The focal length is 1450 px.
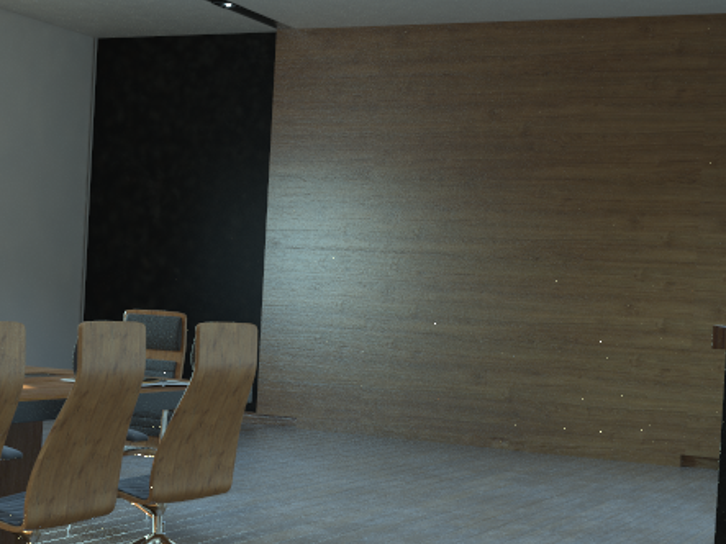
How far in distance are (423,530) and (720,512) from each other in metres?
4.52

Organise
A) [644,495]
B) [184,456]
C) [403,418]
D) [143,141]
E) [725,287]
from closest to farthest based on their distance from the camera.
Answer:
[184,456], [644,495], [725,287], [403,418], [143,141]

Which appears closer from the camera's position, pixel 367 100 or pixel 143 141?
pixel 367 100

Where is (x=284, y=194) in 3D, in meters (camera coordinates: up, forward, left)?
(0.72, 13.59, 0.74)

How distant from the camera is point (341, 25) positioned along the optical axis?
13327mm

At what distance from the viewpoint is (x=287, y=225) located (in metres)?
13.6

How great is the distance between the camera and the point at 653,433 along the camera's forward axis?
1210cm

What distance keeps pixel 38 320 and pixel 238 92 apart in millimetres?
2930

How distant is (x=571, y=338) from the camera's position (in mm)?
12417

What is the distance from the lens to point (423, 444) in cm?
1259

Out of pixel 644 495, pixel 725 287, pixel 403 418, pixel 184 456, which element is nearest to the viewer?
pixel 184 456

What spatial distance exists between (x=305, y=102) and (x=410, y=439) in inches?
129

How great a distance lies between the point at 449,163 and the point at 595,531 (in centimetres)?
533

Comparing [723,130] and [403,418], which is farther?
[403,418]

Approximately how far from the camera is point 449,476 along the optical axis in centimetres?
1045

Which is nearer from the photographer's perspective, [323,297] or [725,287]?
[725,287]

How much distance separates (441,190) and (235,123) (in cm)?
228

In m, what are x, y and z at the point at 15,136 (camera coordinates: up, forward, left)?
(1.27, 13.55, 3.26)

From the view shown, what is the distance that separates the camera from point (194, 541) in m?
7.12

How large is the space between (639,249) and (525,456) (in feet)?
6.46

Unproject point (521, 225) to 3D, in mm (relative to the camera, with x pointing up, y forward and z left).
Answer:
(400, 12631, -1369)

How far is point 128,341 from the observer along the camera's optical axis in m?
5.19

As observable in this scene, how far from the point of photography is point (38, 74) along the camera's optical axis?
45.4 feet
